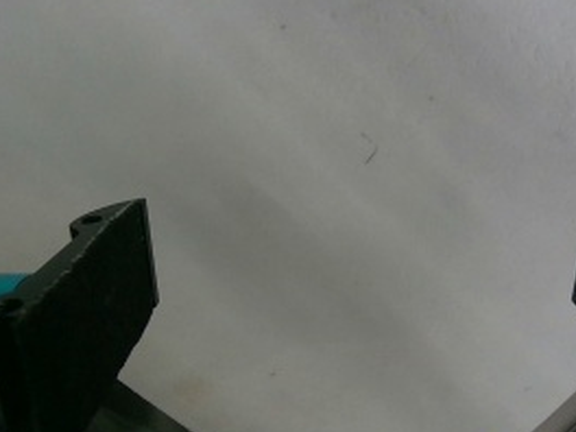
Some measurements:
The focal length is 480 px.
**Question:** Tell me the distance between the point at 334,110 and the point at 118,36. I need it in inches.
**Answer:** 2.3

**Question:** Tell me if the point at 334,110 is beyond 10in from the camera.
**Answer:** No

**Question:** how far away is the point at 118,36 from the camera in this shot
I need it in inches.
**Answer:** 4.7

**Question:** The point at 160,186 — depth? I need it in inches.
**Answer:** 5.1

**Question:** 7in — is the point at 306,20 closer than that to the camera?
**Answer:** Yes

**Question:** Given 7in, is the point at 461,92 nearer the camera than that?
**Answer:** Yes

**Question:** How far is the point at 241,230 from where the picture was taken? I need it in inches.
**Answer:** 5.2

